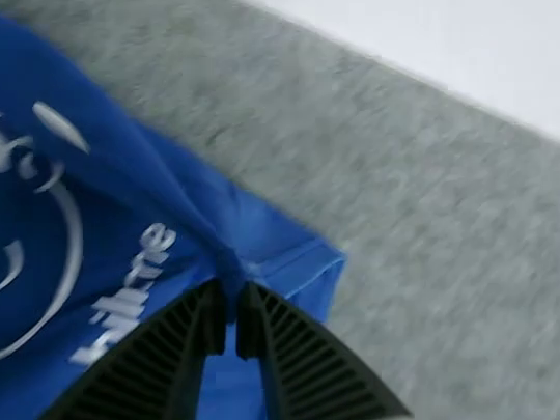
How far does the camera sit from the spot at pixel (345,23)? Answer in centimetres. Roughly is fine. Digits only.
28

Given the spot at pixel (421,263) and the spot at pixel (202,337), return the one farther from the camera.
spot at pixel (421,263)

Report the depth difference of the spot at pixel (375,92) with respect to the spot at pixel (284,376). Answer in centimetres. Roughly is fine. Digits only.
18

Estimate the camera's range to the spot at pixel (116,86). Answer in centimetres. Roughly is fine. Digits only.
24

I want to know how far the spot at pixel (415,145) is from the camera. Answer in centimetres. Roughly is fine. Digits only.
27

